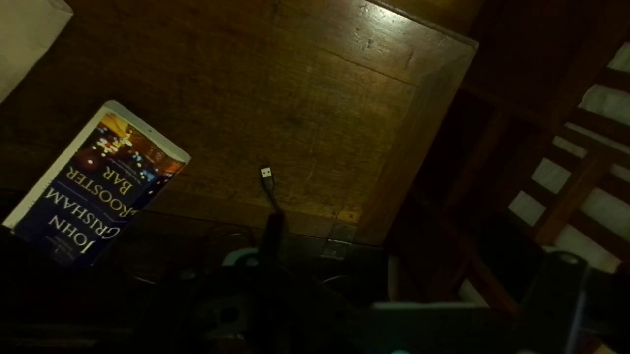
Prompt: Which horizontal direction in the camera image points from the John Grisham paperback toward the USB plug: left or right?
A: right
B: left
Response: A

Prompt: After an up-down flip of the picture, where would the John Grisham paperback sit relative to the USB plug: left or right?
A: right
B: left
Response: B

